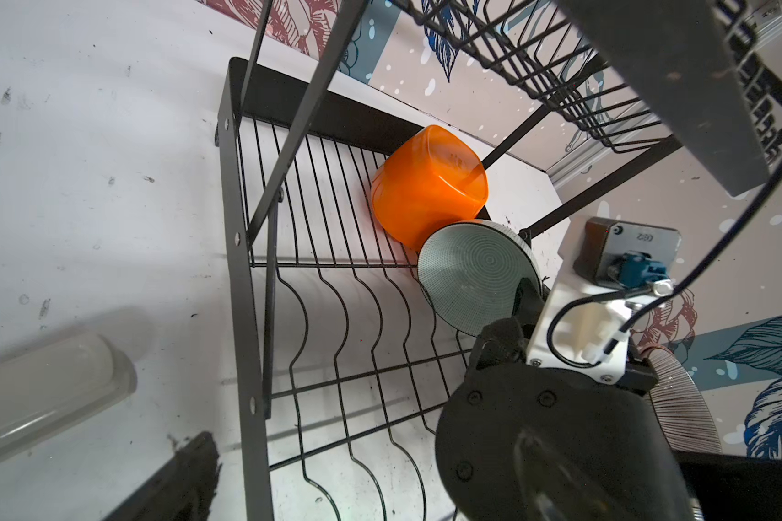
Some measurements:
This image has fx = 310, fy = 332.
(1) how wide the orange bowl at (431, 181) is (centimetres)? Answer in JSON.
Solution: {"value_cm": 12.3}
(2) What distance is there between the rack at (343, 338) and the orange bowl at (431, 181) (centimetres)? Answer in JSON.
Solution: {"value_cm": 15.4}
